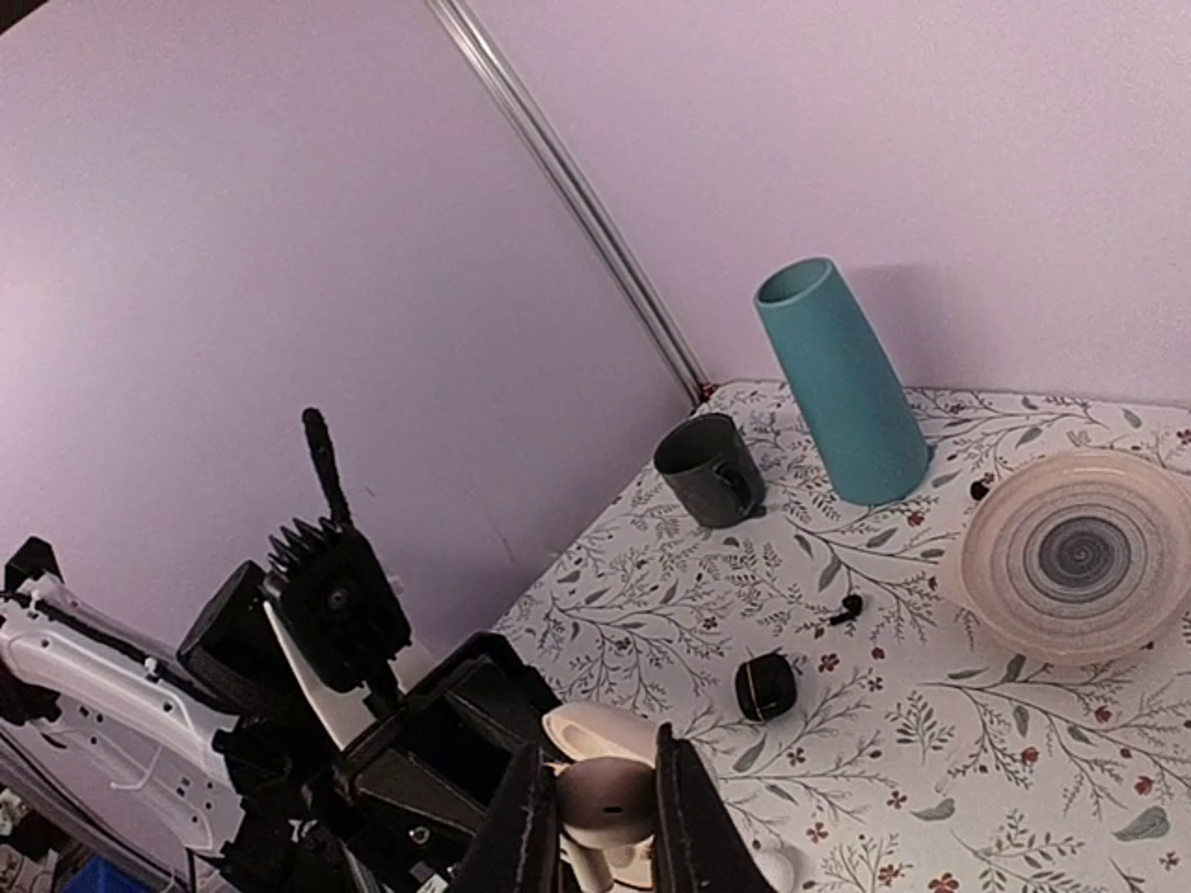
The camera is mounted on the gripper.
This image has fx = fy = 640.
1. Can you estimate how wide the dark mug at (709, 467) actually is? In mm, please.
Around 85 mm, I'd say.
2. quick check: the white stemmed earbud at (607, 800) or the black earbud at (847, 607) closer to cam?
The white stemmed earbud.
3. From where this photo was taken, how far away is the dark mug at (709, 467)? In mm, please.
It's 583 mm away.
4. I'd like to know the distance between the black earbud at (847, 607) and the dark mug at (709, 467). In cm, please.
~18.6 cm
